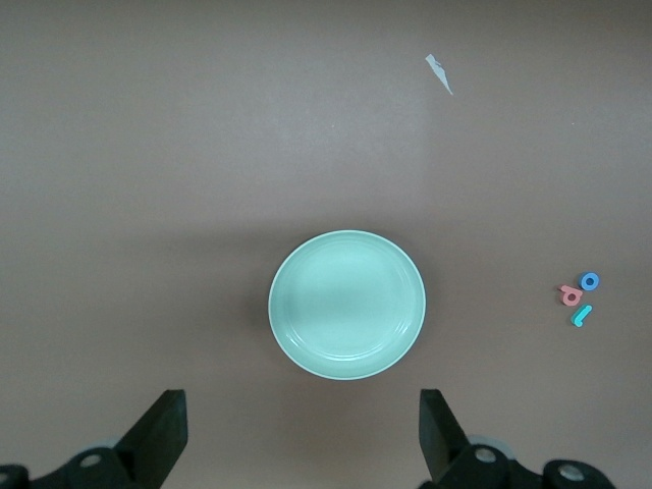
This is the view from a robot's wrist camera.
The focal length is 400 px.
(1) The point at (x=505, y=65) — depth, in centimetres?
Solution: Close to 47.5cm.
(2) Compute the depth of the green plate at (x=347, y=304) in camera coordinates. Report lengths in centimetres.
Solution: Roughly 51.9cm from the viewpoint.
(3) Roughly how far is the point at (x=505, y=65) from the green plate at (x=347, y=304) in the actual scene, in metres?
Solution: 0.353m or so.
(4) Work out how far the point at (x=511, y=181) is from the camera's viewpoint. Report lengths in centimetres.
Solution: It's 50.3cm away.
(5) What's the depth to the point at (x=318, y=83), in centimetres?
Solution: Somewhere near 46.7cm.
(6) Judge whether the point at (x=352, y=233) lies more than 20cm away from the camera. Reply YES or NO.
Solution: YES
